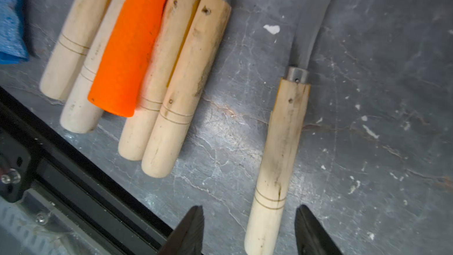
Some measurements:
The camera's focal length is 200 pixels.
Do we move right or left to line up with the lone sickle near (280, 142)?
It's right for the lone sickle near (280, 142).
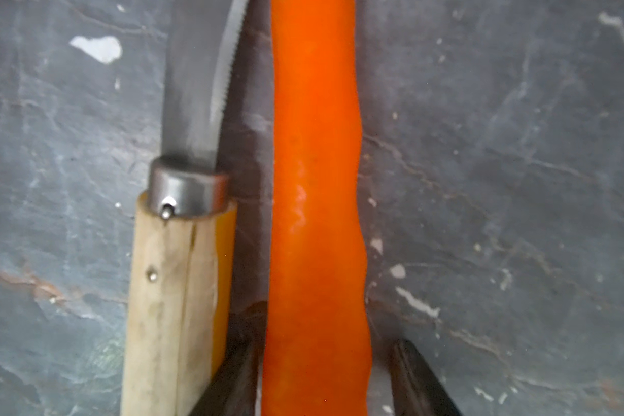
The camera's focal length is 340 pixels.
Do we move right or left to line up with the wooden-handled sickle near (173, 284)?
It's left for the wooden-handled sickle near (173, 284).
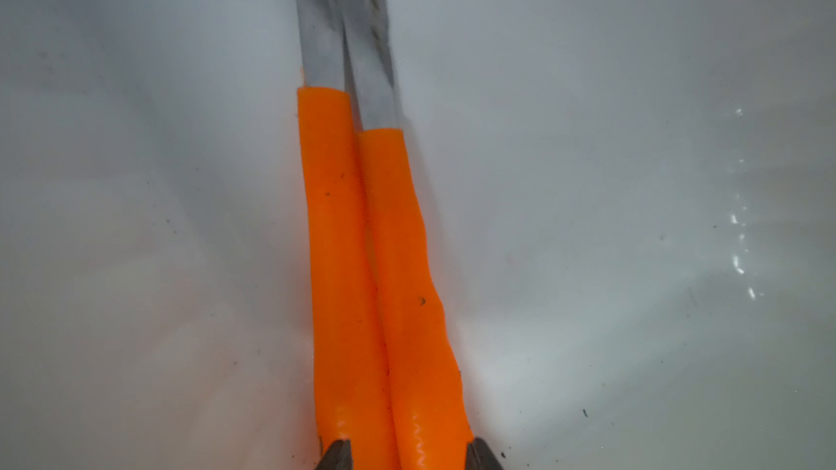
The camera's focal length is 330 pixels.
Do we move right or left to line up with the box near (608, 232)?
It's right for the box near (608, 232).
